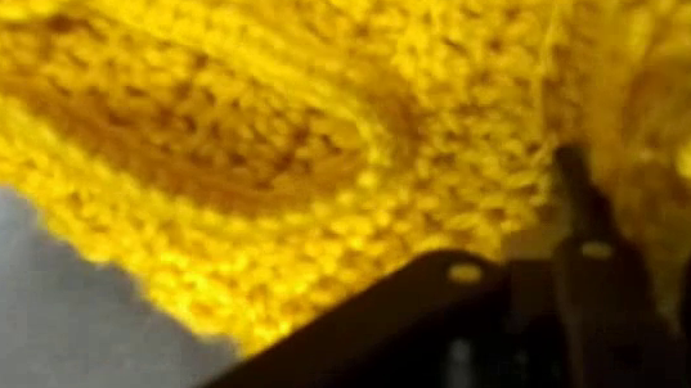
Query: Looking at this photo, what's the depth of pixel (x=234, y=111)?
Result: Approximately 18.4 centimetres.
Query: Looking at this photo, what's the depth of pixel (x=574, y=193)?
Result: Approximately 14.9 centimetres.
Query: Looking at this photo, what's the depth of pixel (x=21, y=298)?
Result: Approximately 24.6 centimetres.
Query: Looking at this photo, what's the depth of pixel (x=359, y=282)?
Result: Approximately 17.8 centimetres.
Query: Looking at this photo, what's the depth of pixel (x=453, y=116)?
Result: Approximately 17.9 centimetres.
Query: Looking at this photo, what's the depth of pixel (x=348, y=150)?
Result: Approximately 18.1 centimetres.
